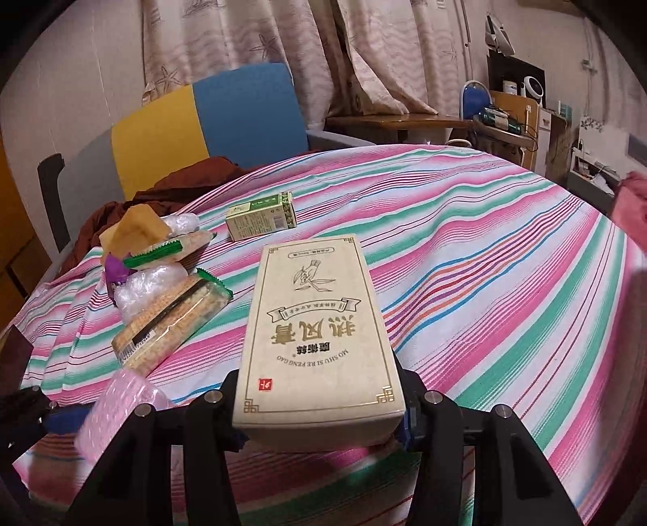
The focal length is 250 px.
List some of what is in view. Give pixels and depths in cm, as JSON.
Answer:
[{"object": "pink-and-green striped tablecloth", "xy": [506, 259], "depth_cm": 17.2}]

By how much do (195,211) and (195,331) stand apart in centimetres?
24.8

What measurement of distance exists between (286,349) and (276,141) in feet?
3.068

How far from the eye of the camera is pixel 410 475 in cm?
7.9

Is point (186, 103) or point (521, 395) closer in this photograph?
point (521, 395)

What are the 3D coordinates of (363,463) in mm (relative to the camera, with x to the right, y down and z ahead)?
(18, 79, 87)

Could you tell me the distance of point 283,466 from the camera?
0.091 metres

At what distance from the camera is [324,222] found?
0.253 metres

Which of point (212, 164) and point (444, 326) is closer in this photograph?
point (444, 326)

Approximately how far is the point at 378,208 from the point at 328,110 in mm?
1026

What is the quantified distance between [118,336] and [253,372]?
153mm

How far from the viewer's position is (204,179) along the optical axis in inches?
17.83

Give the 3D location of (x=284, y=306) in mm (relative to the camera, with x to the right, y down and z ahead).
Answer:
(-15, 9, 99)

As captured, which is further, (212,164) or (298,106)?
(298,106)

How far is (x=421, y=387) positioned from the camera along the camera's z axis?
82 millimetres

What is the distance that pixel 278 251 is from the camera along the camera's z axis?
127 mm

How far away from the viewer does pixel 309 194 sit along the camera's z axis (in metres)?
0.317

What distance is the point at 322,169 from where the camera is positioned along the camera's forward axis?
0.379 m
